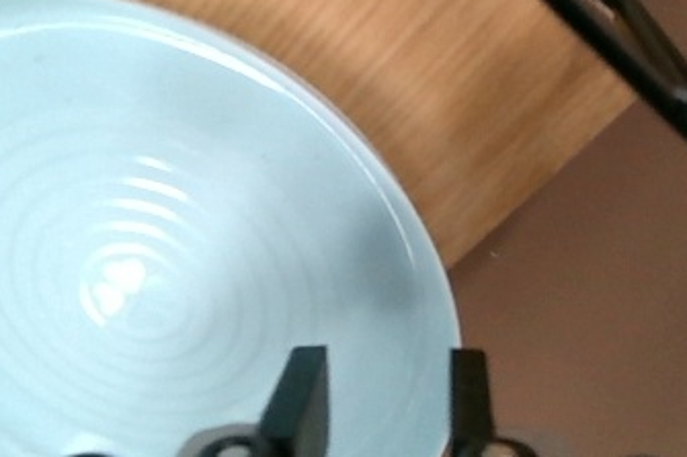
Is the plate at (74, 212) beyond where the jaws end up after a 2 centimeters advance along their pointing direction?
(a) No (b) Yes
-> b
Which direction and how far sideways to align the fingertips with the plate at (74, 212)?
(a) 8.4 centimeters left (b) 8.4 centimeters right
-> a
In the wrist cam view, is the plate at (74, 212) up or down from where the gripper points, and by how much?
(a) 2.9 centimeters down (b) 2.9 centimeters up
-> b
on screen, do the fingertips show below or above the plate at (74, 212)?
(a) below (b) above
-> a
